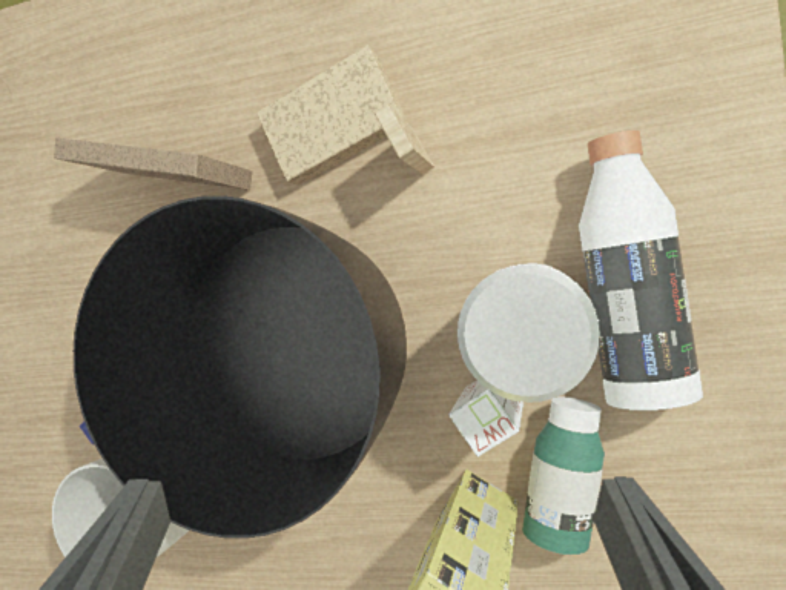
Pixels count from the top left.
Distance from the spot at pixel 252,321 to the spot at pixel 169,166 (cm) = 12.8
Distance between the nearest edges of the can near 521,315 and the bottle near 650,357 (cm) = 0.4
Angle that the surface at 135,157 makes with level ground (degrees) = 0
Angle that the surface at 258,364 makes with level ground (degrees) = 0
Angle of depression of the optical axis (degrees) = 75
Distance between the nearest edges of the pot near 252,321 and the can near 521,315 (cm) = 4.5
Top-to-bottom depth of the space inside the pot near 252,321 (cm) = 10.2
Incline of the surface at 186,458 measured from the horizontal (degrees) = 84
